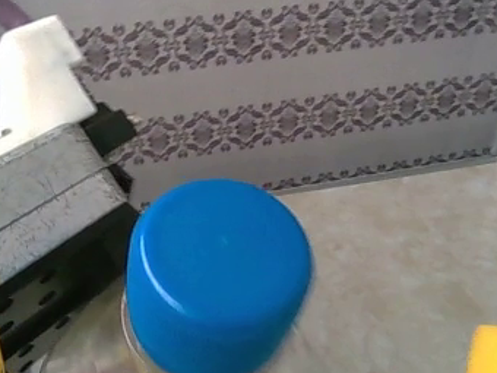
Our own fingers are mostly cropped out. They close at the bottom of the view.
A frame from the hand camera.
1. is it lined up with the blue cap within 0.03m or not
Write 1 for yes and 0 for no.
1
